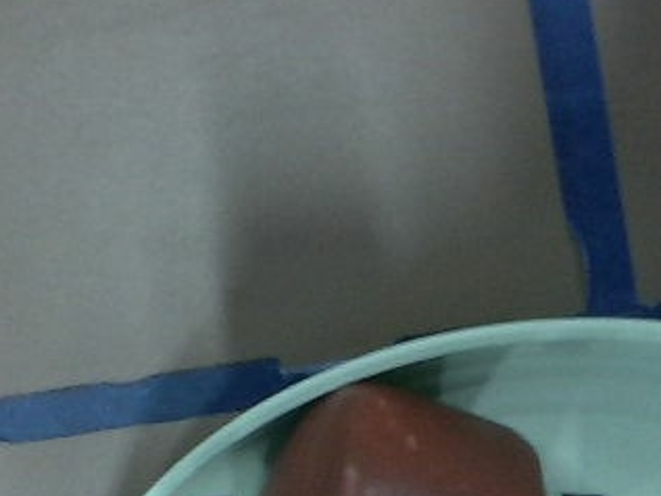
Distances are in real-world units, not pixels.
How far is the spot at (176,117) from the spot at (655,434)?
The segment joining the spot at (176,117) and the spot at (655,434) has a length of 102 millimeters.
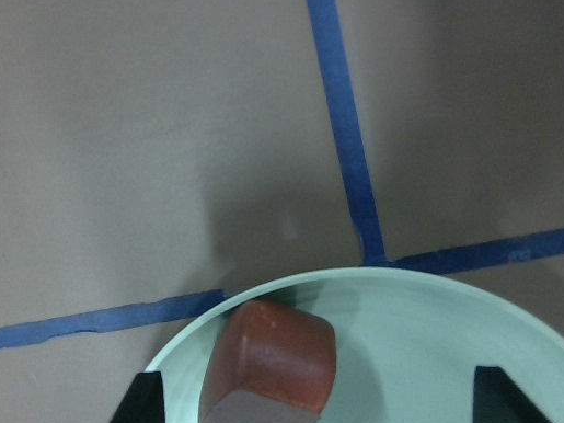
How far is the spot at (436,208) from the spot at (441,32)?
The segment joining the spot at (436,208) and the spot at (441,32) has a length of 64 millimeters.
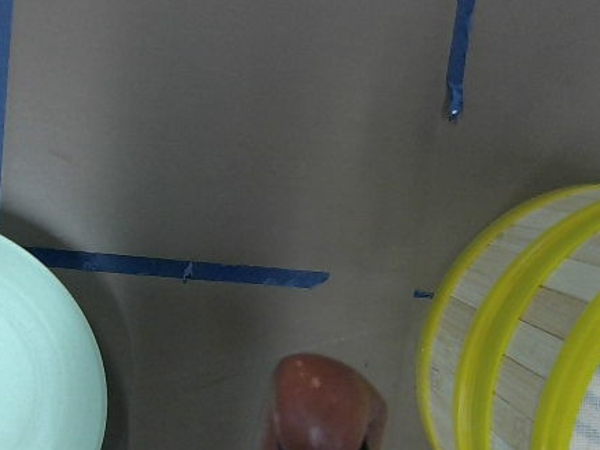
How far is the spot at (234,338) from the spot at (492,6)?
The segment joining the spot at (234,338) and the spot at (492,6) has a length of 237 millimeters.
